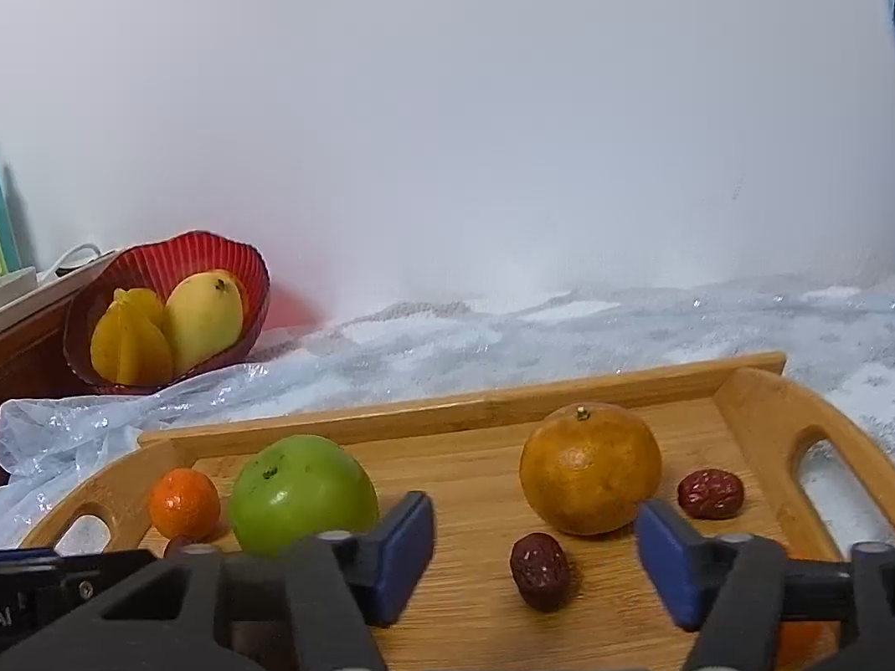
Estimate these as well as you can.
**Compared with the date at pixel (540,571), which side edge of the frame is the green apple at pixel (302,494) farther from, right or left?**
right

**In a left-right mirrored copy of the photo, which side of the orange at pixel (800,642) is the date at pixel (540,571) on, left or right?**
right

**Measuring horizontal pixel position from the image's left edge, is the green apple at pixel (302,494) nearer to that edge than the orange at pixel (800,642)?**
yes

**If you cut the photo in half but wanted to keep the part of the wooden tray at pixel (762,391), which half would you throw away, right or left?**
left

